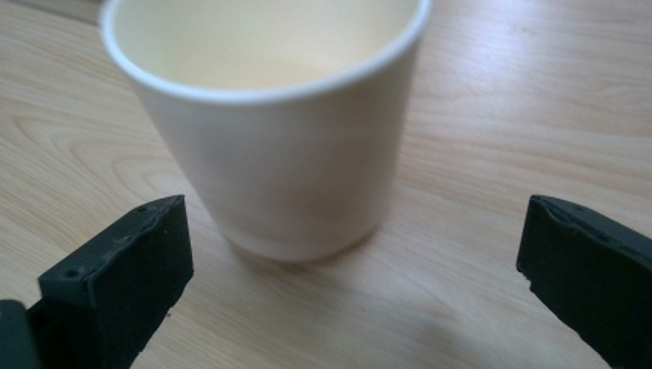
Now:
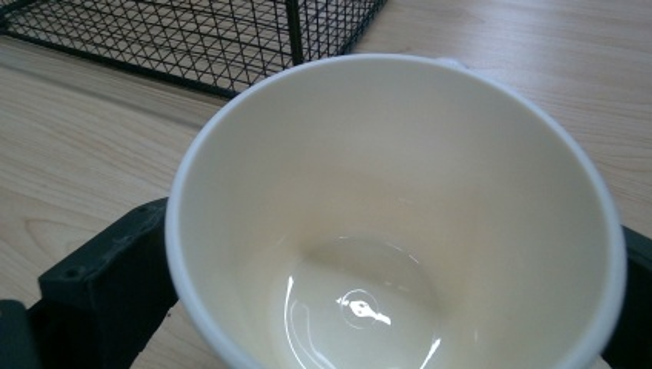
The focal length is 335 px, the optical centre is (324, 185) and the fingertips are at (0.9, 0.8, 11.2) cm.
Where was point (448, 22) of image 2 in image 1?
out of view
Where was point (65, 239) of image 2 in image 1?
[51, 132]
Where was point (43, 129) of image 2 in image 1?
[27, 47]
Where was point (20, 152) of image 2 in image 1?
[6, 65]
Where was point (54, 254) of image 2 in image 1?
[42, 143]
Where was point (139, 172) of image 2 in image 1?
[117, 81]
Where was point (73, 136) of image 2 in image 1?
[55, 52]
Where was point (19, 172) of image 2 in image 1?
[6, 81]
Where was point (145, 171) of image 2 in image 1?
[122, 80]
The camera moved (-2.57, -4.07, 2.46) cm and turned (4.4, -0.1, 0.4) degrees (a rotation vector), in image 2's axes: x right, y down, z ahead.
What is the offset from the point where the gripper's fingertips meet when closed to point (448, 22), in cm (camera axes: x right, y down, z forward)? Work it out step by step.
Match in image 1: out of view, so can't triangulate
Depth by eye ~ 27.0 cm
Right of the camera ~ 10.1 cm
Down from the camera ~ -13.3 cm
From the fingertips = (right, down, depth) - fingertips = (10.1, -13.3, 27.0) - (0.9, 0.8, 11.2) = (9.2, -14.1, 15.8) cm
Between the fingers? no
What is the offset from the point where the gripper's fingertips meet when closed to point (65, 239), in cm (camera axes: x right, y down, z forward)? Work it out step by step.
Match in image 1: (51, 132)
Lens distortion: small
Without the rotation = (51, 132) rotated by (-4.4, 0.1, -0.4) degrees = (54, 160)
Disparity in y = 160 - 239 = -79 px
Pixels from centre = 160 - 185 = -25 px
Depth = (focal length * move down - pixels from centre * move ahead) / disparity = (335 * (-4.07) - (-25) * 2.46) / (-79) = (-1363.45 - (-61.5)) / (-79) = -1301.95 / (-79) = 16.5 cm
Right of the camera = (x - centre x) * depth / focal length = (65 - 324) * 16.5 / 335 = -12.8 cm
Down from the camera = (y - centre y) * depth / focal length = (239 - 185) * 16.5 / 335 = 2.7 cm
From the fingertips = (right, down, depth) - fingertips = (-12.8, 2.7, 16.5) - (0.9, 0.8, 11.2) = (-13.7, 1.9, 5.3) cm
Between the fingers? no
